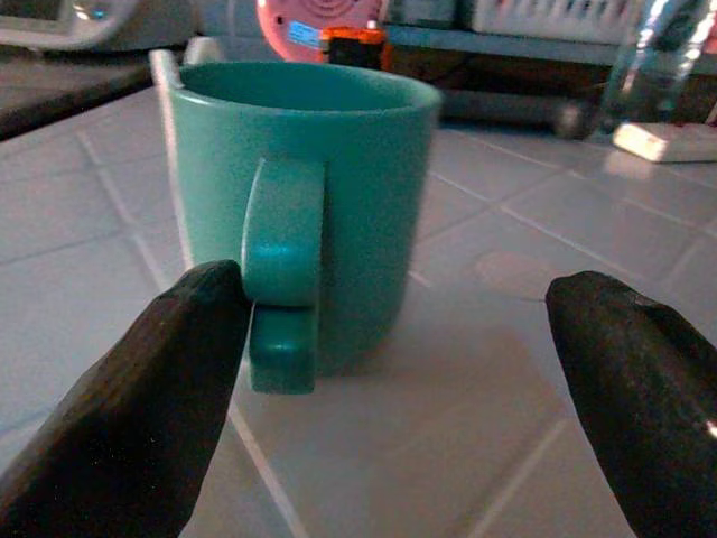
the teal ceramic mug width (real) - 66 mm
